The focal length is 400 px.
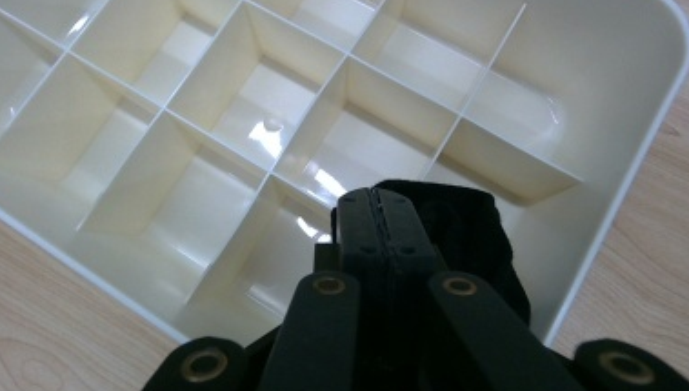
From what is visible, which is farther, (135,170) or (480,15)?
(480,15)

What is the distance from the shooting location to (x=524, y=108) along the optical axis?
0.22m

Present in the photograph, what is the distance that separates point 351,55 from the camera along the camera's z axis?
0.579 feet

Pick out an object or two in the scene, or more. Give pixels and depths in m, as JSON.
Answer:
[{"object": "cream plastic organiser tray", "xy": [604, 130], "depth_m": 0.178}]

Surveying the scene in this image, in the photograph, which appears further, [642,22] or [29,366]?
[29,366]

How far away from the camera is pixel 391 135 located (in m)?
0.22

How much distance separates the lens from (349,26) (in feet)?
0.77

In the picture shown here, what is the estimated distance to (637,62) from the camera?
0.547ft

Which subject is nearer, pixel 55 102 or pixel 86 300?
pixel 55 102

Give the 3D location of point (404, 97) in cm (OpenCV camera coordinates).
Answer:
(2.8, -4.5, 18.4)

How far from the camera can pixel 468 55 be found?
22.9 centimetres

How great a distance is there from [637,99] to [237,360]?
0.18 m

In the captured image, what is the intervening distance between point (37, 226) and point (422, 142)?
0.582 feet

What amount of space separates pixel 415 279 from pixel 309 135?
0.420 feet

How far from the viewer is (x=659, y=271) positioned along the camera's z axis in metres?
0.20

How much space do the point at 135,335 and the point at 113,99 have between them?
0.13 metres

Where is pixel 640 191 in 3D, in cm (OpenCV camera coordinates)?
(15.8, -0.2, 21.2)

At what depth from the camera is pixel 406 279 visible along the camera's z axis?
76mm
